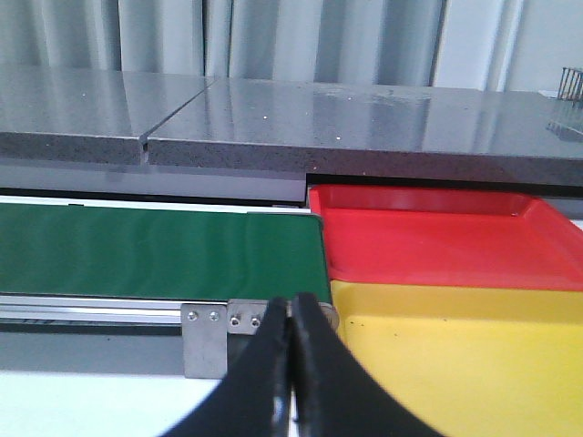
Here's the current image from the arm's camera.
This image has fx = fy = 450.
camera depth of the surface at (x=472, y=63): 114.6 cm.
the surface at (x=385, y=225) depth: 60.3 cm.
depth order the surface at (x=399, y=283) vs the surface at (x=480, y=68) - farther: The surface at (x=480, y=68).
the surface at (x=145, y=64) observed depth: 119.4 cm.
far object the surface at (x=126, y=391) vs the surface at (x=445, y=91): The surface at (x=445, y=91).
3D distance between the surface at (x=399, y=283) and the surface at (x=126, y=391): 24.8 cm.
direct distance the surface at (x=445, y=91)–the surface at (x=145, y=64): 77.4 cm.
